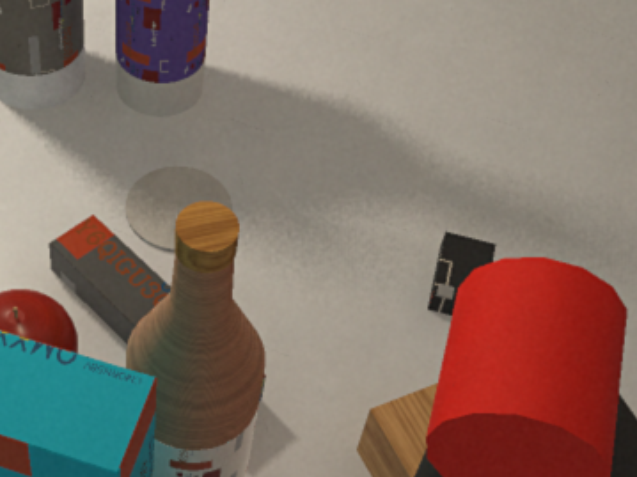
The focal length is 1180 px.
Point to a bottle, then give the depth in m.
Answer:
[199, 387], 0.608 m

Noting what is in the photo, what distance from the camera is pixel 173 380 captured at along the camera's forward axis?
1.992 feet

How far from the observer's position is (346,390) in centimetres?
85.7

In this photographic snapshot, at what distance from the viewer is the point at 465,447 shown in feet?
1.223

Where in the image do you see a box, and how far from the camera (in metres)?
(455, 268), 0.909 metres

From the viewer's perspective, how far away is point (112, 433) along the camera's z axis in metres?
0.508

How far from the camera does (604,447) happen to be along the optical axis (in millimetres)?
360

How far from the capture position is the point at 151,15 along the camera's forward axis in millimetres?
907
